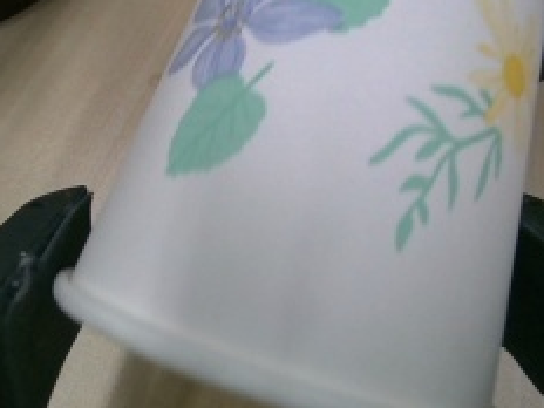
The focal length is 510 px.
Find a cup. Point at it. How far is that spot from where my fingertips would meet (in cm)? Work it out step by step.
Where the fingertips would meet: at (273, 217), depth: about 11.4 cm
Cup: at (294, 268), depth: about 4.8 cm
Ahead = object depth - fingertip depth = 4.8 - 11.4 = -6.6 cm
Right of the fingertips: about -0.4 cm
Down from the fingertips: about 0.0 cm
Straight-line distance = sqrt(ahead^2 + right^2 + down^2) = sqrt((-6.6)^2 + (-0.4)^2 + 0.0^2) = 6.6 cm
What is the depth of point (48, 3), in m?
0.182
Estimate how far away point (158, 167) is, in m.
0.056
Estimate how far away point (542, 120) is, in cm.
17.7
